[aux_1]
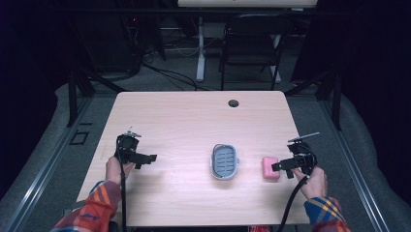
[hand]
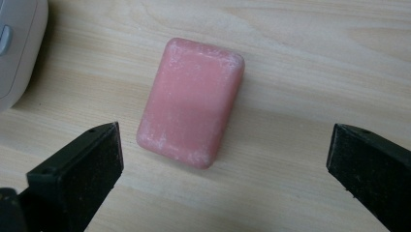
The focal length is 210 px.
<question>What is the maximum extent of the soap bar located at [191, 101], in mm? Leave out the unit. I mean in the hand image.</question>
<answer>74</answer>
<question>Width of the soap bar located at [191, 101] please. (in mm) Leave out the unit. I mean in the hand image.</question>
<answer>51</answer>
